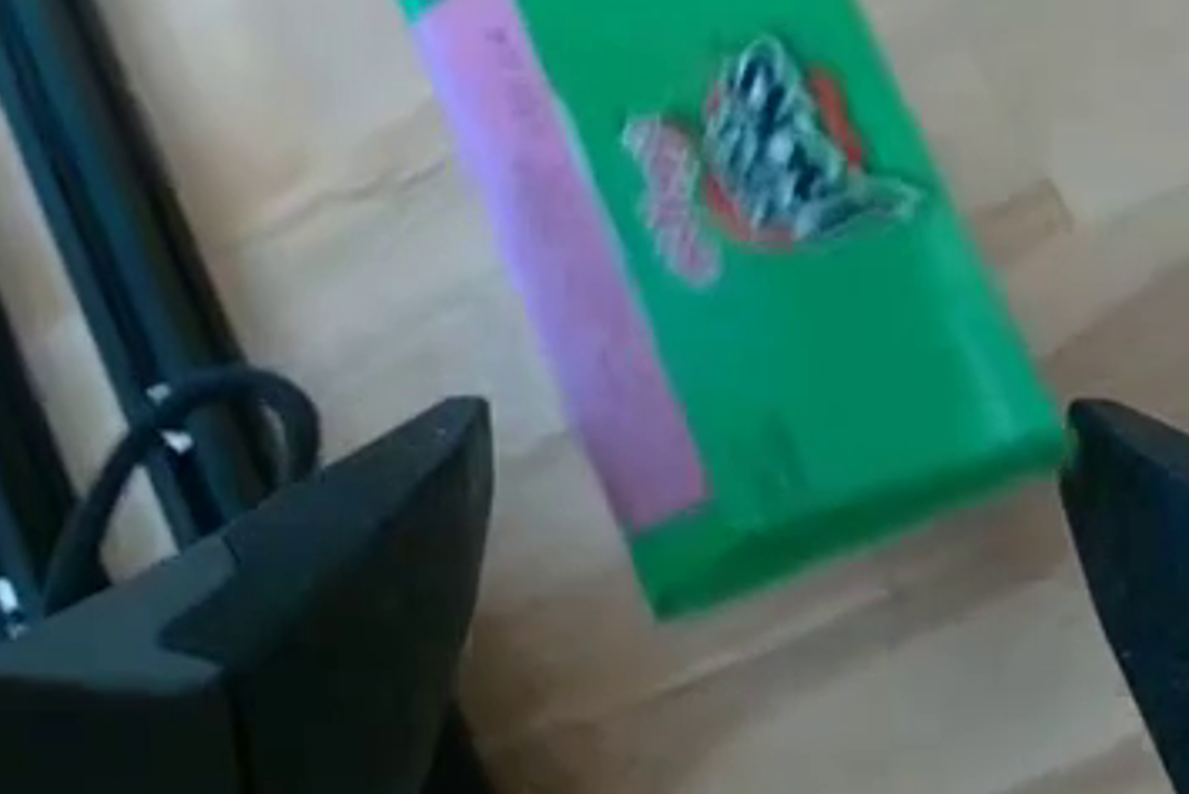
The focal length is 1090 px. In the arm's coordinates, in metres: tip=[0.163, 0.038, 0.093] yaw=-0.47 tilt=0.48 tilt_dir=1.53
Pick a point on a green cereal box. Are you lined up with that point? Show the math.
Green cereal box: pixel (721, 185)
Going straight down, the gripper lands at: (794, 454)
Offset right in the image ≈ -0.007 m
Offset up in the image ≈ 0.027 m
Image right, in the arm's axes = (cos(yaw), sin(yaw)) = (cos(-0.47), sin(-0.47)) = (0.892, -0.453)
Image up, in the arm's axes = (-sin(yaw), cos(yaw)) = (0.453, 0.892)
Move = offset right × image right + offset up × image up = -0.007 × (0.892, -0.453) + 0.027 × (0.453, 0.892) = (0.006, 0.027) m
New position = tip + move = (0.163, 0.038) + (0.006, 0.027) = (0.169, 0.065) m
Length of the move = √(0.006² + 0.027²) = 0.028 m
Lined up (within 0.02 m)? 0.028 ≥ 0.02, so no
